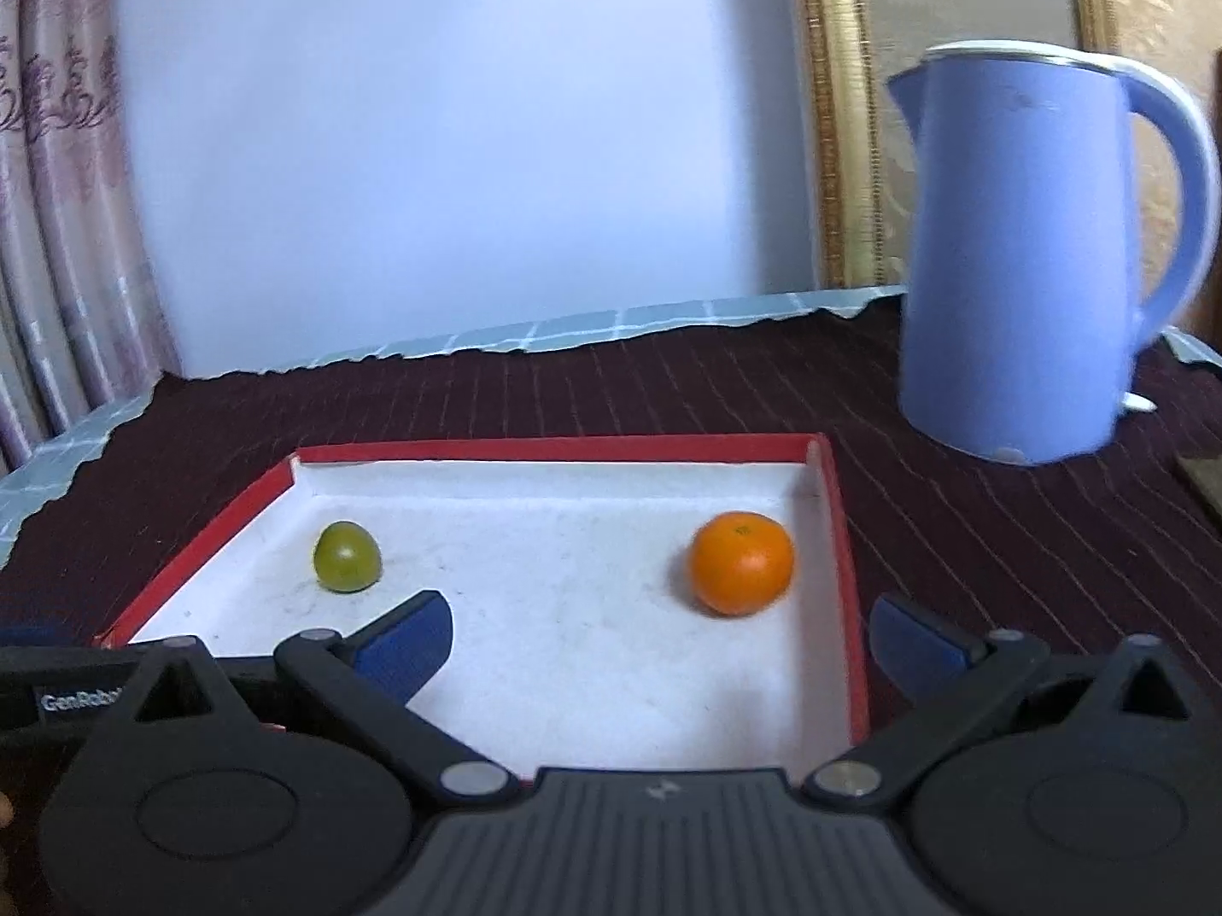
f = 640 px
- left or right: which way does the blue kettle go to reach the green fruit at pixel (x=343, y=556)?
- Left
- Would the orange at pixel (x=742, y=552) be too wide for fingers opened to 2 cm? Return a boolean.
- True
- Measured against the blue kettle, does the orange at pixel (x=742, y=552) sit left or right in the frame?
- Left
